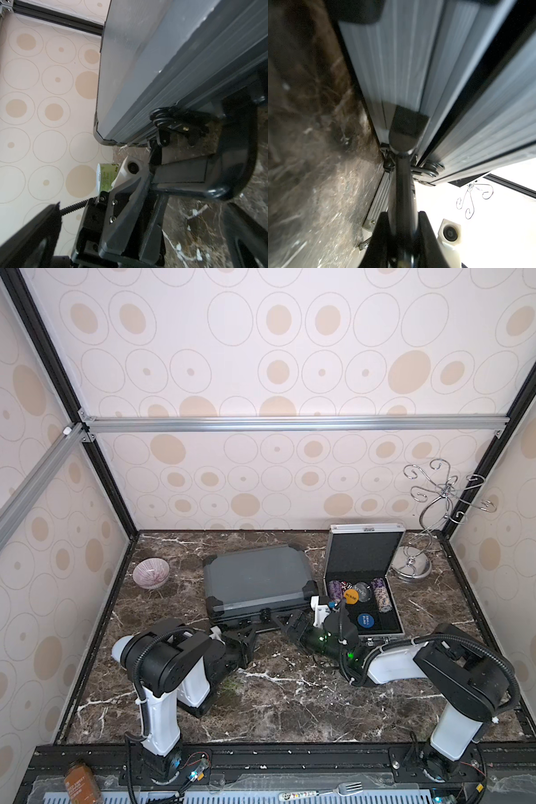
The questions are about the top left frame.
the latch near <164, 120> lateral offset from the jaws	right by 1.8 centimeters
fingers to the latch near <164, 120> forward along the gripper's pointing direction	5.6 centimeters
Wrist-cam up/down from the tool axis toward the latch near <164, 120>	up
